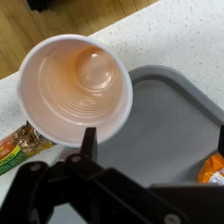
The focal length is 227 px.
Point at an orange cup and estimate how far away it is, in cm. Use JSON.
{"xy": [63, 93], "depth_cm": 24.3}
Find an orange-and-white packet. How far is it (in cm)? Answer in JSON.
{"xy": [213, 168], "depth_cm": 29.4}
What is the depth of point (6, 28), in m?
1.146
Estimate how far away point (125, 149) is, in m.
0.325
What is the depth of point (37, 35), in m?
1.144
